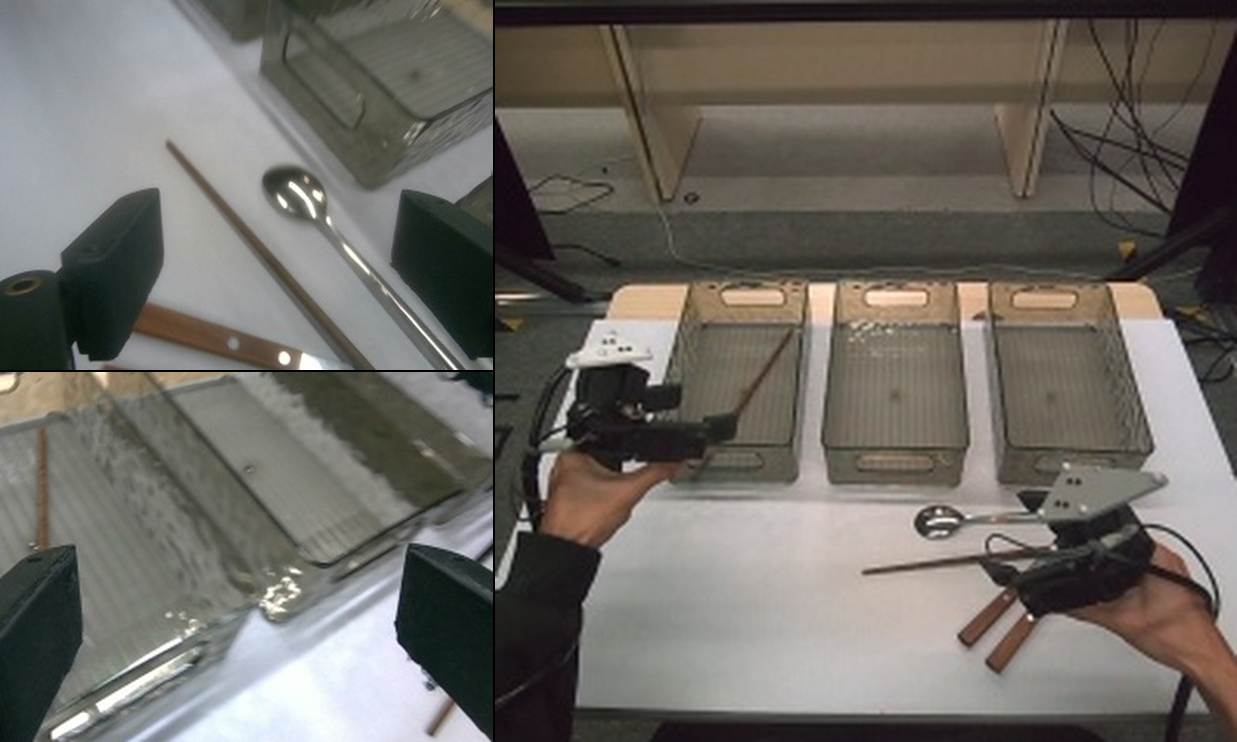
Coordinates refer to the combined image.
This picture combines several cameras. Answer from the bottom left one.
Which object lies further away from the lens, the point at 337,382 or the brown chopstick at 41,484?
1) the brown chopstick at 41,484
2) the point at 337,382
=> 2
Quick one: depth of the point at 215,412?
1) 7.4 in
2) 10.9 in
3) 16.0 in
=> 3
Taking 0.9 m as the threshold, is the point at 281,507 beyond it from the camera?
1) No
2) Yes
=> 1
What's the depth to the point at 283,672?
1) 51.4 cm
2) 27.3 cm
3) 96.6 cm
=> 2
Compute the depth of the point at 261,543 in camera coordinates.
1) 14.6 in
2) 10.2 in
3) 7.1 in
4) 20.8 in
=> 2
